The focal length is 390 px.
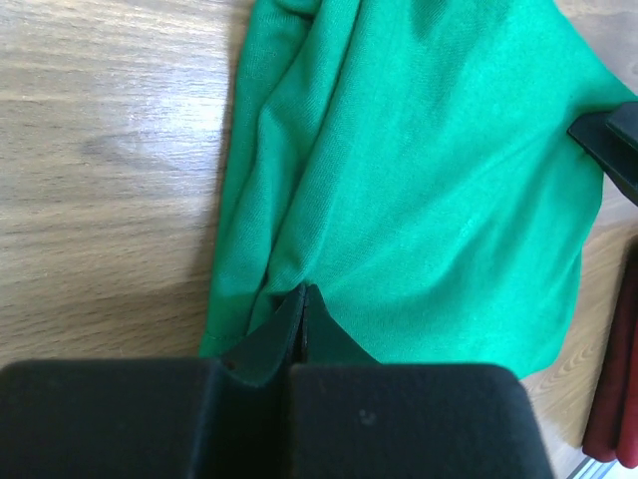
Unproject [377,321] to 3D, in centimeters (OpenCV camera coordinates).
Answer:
(2.5, 3.5, 17.8)

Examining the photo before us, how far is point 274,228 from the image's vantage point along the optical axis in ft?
0.45

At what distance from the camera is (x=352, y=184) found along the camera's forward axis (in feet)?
0.50

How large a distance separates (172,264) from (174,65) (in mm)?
60

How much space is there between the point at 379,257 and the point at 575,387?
376 mm

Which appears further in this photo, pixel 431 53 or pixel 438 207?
pixel 438 207

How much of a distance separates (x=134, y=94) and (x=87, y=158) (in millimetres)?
22

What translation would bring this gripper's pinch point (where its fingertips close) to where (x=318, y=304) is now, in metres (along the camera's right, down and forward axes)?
(0.005, 0.000, -0.028)

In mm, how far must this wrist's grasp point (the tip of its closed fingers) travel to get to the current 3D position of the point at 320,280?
9

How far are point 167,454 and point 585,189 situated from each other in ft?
1.00

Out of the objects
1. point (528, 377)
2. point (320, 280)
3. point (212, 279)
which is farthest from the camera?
point (528, 377)

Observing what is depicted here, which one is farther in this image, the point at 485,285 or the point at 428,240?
the point at 485,285

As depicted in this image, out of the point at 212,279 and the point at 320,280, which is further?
the point at 320,280

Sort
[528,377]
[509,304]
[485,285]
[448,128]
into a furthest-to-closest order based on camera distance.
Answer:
[528,377] > [509,304] > [485,285] > [448,128]

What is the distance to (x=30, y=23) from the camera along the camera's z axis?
3.63 inches

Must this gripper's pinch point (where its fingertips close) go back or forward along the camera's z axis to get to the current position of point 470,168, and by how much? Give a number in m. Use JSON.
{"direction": "forward", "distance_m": 0.042}

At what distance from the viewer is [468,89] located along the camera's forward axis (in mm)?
173

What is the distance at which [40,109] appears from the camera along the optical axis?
0.10 m

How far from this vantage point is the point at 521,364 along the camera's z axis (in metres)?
0.27

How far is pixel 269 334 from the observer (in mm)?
96

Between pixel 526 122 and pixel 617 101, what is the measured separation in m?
0.08

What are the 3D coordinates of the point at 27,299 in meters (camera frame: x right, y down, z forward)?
(-0.080, 0.015, 0.104)

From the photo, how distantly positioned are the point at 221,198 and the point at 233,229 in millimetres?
11

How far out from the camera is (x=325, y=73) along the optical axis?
131mm

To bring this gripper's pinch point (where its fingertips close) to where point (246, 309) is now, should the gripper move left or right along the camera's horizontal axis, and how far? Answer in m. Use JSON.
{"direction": "left", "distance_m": 0.020}

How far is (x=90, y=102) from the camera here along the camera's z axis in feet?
0.34

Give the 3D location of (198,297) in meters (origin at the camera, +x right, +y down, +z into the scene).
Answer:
(-0.042, 0.018, 0.134)
